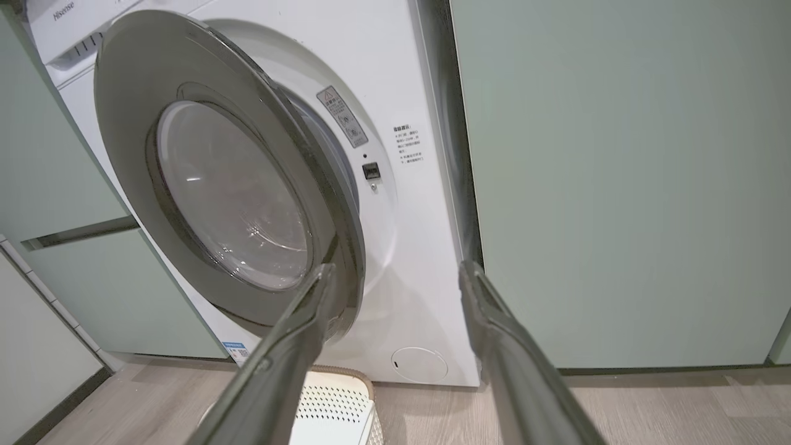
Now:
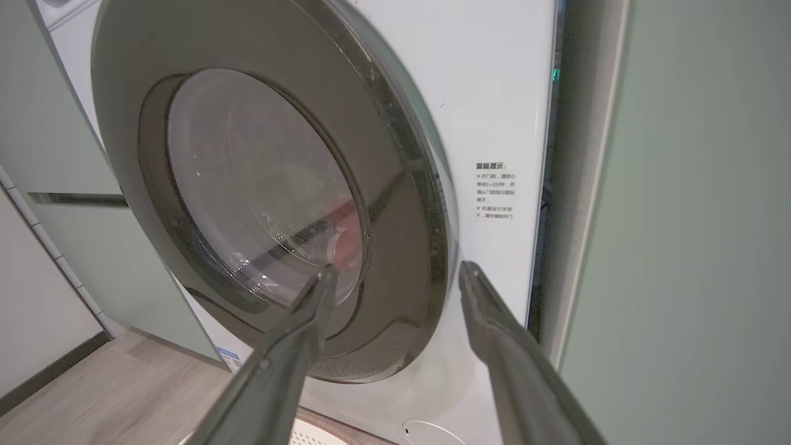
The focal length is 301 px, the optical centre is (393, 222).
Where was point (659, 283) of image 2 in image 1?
[521, 184]
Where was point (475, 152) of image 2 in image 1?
[391, 120]
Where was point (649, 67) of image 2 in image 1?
[473, 53]
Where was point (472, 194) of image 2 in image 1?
[395, 149]
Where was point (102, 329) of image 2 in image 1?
[103, 365]
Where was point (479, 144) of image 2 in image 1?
[392, 114]
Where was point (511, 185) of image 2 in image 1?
[417, 138]
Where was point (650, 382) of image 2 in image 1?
[542, 258]
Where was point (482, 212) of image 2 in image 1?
[404, 160]
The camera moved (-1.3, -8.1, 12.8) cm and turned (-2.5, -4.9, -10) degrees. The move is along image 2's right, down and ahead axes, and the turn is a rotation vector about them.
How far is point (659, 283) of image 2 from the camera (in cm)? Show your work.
In image 1: (521, 184)
Lens distortion: too large to triangulate
Depth by eye ~ 23.2 cm
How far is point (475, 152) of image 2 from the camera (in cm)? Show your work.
In image 1: (391, 120)
Lens distortion: small
With the camera's turn undone = (391, 120) rotated by (2.5, 4.9, 10) degrees = (436, 108)
Shift in y = 108 - 152 = -44 px
Pixels from centre = 108 - 222 = -114 px
Depth = (focal length * move down - pixels from centre * move ahead) / shift = (301 * (-8.1) - (-114) * 12.8) / (-44) = (-2438.1 - (-1459.2)) / (-44) = -978.9 / (-44) = 22.2 cm
